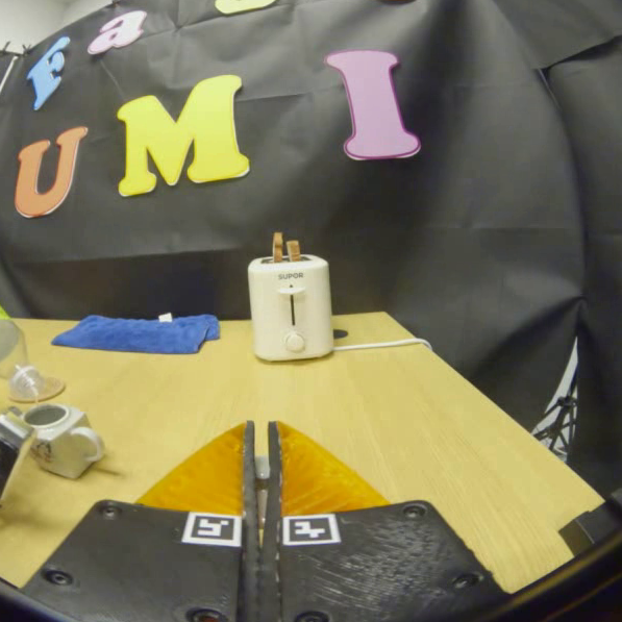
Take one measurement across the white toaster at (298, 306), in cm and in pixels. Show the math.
True span ~ 12.2 cm
Edge pixels: (251, 310), (330, 304)
Apparent span = sqrt((330 - 251)**2 + (310 - 304)**2) = 79 px
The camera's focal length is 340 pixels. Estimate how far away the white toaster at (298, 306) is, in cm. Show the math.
Depth = focal length * true span / apparent span = 340 * 12.2 / 79 = 52.5 cm
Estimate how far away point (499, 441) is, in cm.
22.9
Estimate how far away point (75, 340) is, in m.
0.654
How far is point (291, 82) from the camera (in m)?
0.654
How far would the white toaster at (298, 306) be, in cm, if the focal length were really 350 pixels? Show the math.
Depth = focal length * true span / apparent span = 350 * 12.2 / 79 = 54.1 cm
